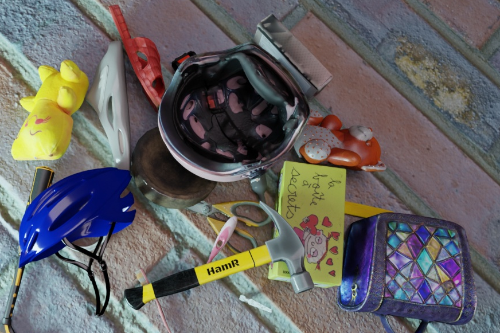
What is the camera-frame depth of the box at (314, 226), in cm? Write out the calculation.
Opposite edges: (329, 166), (316, 286)
Real size across the view ≈ 22.6 cm
Size in pixels = √((329 - 316)² + (286 - 166)²) = 121 px
Focal length ≈ 530 px
Depth = focal length · real size / size in pixels = 530 · 22.6 / 121 = 99.0 cm
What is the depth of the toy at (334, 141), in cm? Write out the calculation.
Opposite edges: (294, 148), (386, 167)
Real size across the view ≈ 18.4 cm
Size in pixels = √((386 - 294)² + (167 - 148)²) = 94 px
Depth = focal length · real size / size in pixels = 530 · 18.4 / 94 = 103.7 cm
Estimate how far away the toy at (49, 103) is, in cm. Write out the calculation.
Opposite edges: (66, 59), (31, 160)
Real size across the view ≈ 19.7 cm
Size in pixels = √((66 - 31)² + (160 - 59)²) = 107 px
Depth = focal length · real size / size in pixels = 530 · 19.7 / 107 = 97.6 cm
